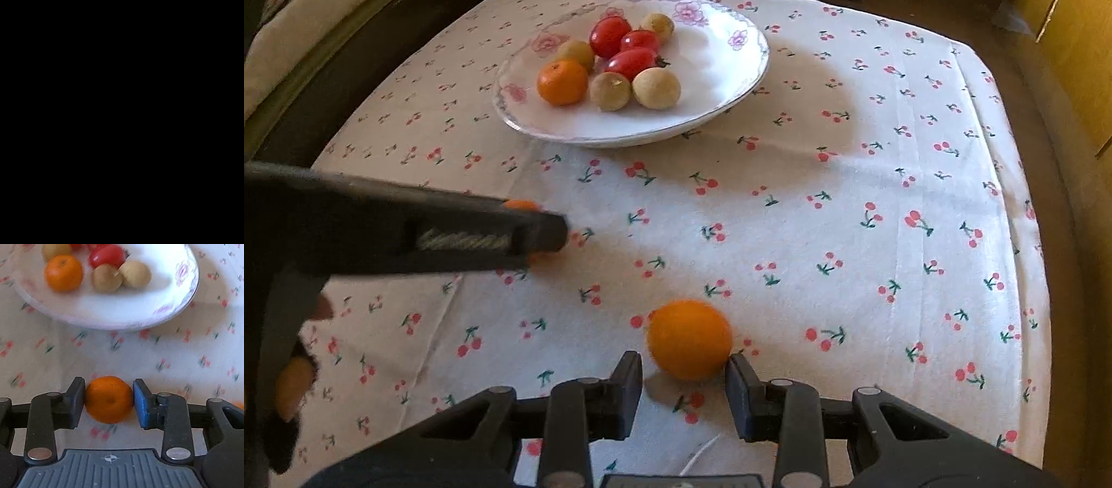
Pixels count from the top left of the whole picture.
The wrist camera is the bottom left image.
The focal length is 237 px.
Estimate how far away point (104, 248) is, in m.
0.215
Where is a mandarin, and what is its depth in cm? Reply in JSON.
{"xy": [109, 400], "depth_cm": 13.8}
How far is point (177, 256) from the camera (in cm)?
24.0
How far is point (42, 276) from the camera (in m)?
0.210
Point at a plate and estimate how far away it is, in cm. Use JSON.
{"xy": [183, 294], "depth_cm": 20.3}
